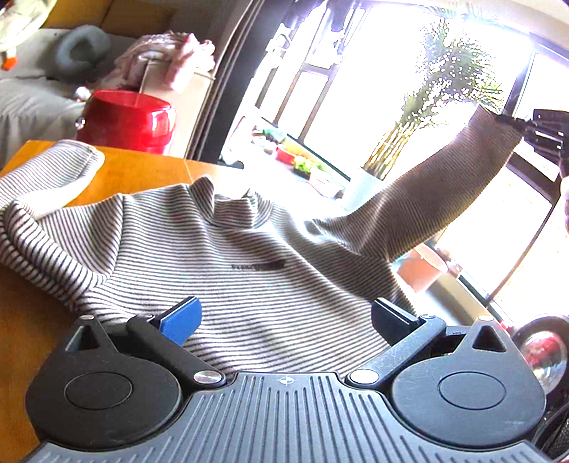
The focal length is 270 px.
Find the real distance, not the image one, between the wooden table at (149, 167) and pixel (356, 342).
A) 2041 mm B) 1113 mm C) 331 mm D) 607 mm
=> C
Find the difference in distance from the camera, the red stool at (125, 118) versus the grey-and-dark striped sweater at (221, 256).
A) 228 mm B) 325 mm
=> A
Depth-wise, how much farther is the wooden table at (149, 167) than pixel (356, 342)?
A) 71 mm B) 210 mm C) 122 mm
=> C
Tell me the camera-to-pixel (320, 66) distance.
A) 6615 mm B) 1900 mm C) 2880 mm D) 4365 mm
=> C
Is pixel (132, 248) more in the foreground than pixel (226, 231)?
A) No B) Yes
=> B
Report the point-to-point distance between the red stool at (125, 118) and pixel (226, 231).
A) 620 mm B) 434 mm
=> B
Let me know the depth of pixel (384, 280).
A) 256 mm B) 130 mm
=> A
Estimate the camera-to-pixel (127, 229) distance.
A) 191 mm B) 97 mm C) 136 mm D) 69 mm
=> A
